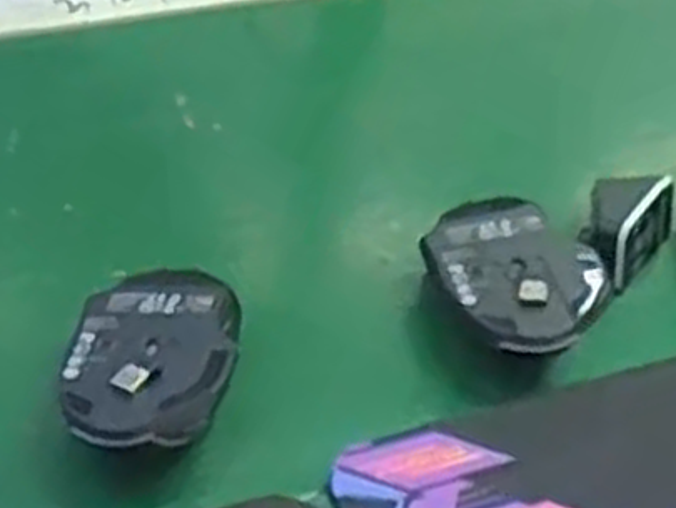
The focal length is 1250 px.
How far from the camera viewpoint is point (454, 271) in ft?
2.063

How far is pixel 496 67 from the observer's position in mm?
1127

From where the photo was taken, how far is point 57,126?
2.936ft

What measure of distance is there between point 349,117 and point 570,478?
0.543m

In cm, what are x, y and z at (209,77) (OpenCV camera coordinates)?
(-10.0, -13.6, 96.1)

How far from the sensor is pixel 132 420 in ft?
1.667

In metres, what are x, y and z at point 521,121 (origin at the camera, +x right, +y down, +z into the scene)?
(0.167, -0.124, 1.188)

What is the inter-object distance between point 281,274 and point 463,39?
0.258 meters

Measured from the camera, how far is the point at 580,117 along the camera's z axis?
1220mm

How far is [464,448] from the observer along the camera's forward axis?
1.873 ft

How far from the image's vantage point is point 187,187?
3.337 ft

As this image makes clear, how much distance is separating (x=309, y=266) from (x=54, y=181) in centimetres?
29.2

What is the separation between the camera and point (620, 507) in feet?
1.849

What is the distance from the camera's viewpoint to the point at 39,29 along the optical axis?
2.664ft

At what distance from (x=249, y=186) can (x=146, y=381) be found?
0.538m

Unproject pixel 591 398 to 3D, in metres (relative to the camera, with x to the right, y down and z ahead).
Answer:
(0.115, 0.066, 0.600)

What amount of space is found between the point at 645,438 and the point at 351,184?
0.550 m
